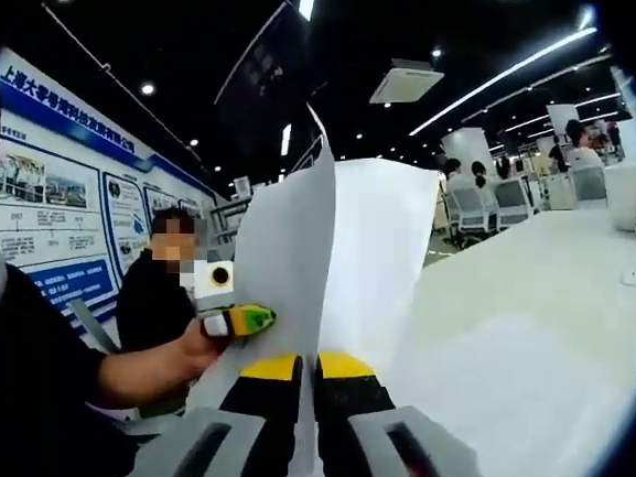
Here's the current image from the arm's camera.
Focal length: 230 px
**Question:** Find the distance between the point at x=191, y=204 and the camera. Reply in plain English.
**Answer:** The camera is 356 cm from the point at x=191, y=204.

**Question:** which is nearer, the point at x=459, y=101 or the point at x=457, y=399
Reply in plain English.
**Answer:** The point at x=457, y=399 is in front.

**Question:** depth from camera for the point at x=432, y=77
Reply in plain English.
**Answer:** Maybe 231 cm.

